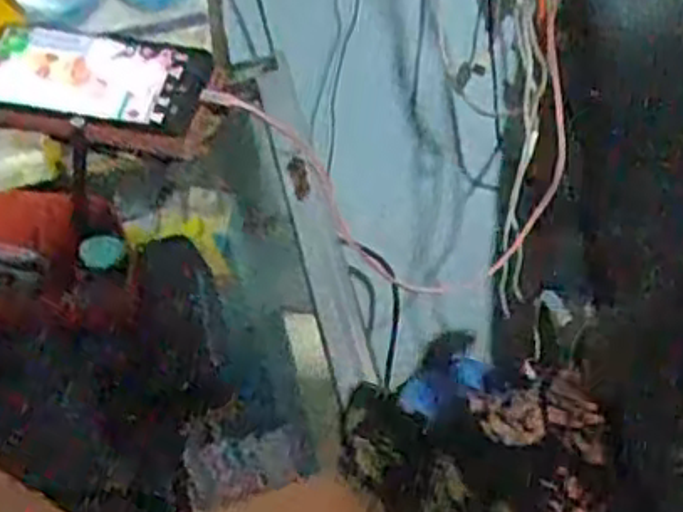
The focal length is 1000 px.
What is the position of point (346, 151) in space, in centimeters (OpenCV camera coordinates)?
(0.6, -11.5, 111.7)

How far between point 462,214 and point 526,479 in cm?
81.5

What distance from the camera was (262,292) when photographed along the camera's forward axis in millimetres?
825

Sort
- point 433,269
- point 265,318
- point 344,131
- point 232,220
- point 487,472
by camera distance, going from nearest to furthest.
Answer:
point 487,472, point 265,318, point 232,220, point 344,131, point 433,269

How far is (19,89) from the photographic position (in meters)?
0.721

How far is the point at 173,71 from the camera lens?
2.353ft

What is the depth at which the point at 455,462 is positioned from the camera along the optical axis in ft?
1.254

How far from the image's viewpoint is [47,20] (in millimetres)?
765

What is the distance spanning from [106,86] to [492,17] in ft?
1.193

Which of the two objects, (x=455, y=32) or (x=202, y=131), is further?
(x=455, y=32)

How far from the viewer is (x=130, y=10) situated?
770mm

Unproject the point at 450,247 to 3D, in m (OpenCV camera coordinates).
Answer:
(0.135, -0.010, 1.230)

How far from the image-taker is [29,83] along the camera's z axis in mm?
721

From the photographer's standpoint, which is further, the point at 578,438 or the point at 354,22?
the point at 354,22

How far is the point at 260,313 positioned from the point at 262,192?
0.384 feet

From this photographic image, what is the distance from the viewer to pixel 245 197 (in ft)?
2.885

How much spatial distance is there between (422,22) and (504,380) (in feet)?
2.049

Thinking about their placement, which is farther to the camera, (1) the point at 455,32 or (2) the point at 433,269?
(2) the point at 433,269

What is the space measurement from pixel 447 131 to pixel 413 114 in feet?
0.138

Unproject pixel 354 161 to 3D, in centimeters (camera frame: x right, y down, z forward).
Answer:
(1.5, -10.5, 112.7)

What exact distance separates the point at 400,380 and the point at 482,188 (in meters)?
0.352

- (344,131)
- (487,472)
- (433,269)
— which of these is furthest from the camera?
(433,269)

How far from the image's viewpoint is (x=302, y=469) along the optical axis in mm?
728
